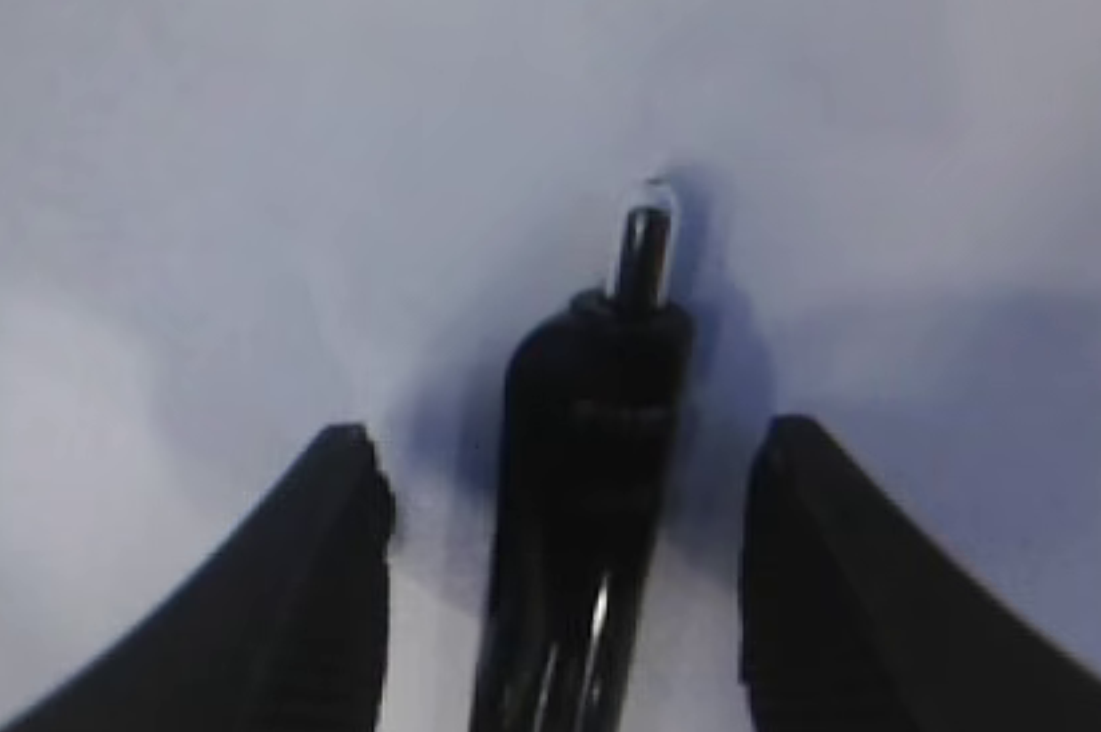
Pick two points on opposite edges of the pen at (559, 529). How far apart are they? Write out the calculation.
True size ~ 1.4 cm
Edge pixels: (495, 519), (653, 545)
Apparent size = sqrt((653 - 495)**2 + (545 - 519)**2) = 160 px
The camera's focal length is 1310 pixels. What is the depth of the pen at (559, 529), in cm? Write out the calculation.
Distance = focal length * true size / apparent size = 1310 * 1.4 / 160 = 11.5 cm
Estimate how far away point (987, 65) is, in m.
0.113
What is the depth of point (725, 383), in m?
0.121
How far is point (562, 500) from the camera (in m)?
0.114
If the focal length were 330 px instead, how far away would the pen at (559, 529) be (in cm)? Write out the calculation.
Distance = focal length * true size / apparent size = 330 * 1.4 / 160 = 2.9 cm
